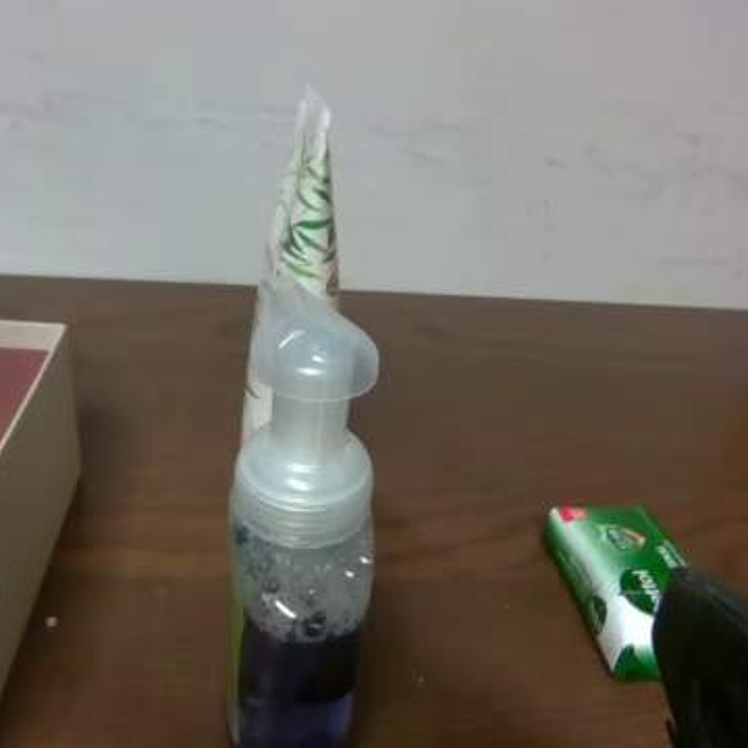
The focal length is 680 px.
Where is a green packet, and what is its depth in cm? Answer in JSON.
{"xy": [613, 551], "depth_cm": 31.7}
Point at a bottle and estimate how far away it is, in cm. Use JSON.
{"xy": [300, 497], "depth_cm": 18.4}
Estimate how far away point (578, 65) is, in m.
0.533
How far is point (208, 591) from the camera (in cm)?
31.3
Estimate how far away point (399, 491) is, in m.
0.388
